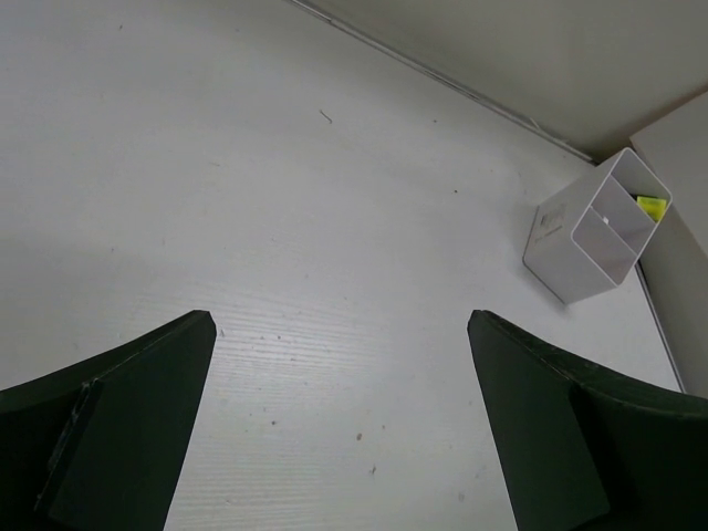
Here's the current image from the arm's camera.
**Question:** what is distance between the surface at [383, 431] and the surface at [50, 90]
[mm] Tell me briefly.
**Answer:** Close to 362 mm.

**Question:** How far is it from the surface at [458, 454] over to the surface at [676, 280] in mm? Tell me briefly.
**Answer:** Roughly 601 mm.

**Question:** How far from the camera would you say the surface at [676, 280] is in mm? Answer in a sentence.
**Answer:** The camera is 736 mm from the surface at [676, 280].

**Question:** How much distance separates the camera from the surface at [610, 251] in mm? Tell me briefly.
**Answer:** Around 537 mm.

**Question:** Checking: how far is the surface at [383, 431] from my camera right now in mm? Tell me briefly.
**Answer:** Somewhere near 347 mm.

